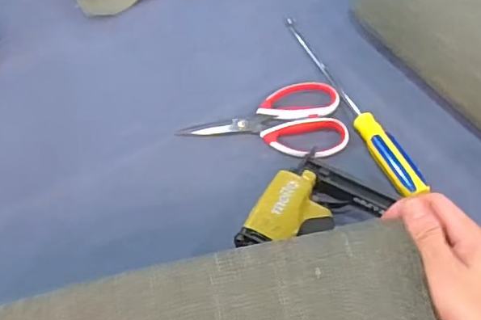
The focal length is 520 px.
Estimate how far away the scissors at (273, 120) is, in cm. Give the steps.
Opposite edges: (177, 132), (348, 132)
Real size parallel to the image plane ≈ 19.7 cm
Size in pixels = 348 − 177 = 171 px
Distance = focal length × real size / size in pixels = 520 × 19.7 / 171 = 59.9 cm
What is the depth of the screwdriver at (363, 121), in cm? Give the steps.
Opposite edges: (290, 18), (416, 194)
Real size parallel to the image plane ≈ 25.4 cm
Size in pixels = √((416 − 290)² + (194 − 18)²) = 216 px
Distance = focal length × real size / size in pixels = 520 × 25.4 / 216 = 61.1 cm
